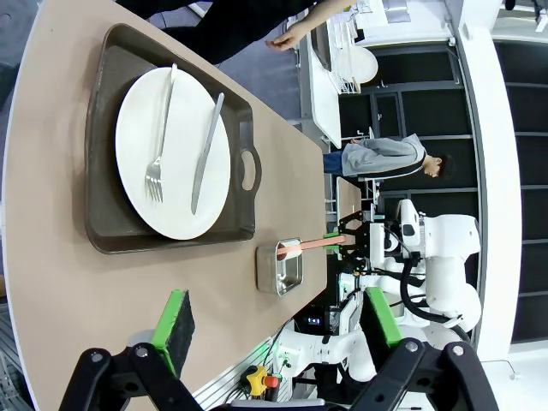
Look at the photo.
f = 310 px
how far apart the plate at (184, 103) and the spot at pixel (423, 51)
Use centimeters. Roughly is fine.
482 cm
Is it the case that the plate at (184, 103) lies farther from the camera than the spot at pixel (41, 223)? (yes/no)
yes
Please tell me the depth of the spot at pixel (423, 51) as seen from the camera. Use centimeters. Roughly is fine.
395 cm
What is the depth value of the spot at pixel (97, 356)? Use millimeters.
91 mm
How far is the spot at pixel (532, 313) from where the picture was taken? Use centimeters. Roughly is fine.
303 cm
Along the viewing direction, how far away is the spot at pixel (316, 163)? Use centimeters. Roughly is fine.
119 cm
